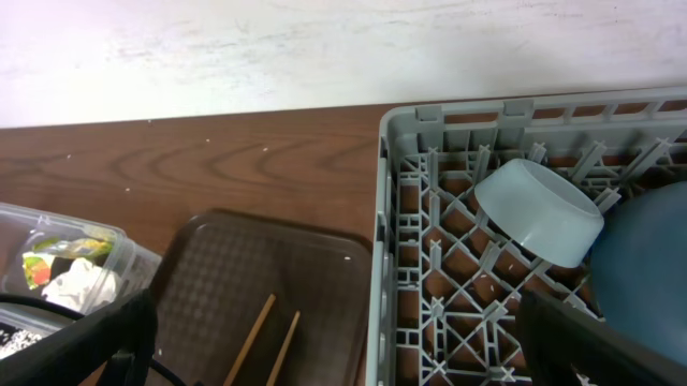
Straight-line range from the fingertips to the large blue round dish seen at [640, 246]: 0.322m.
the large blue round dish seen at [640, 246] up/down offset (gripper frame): Down 0.093m.
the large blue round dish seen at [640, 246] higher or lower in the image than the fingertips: Higher.
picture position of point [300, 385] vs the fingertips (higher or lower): Lower.
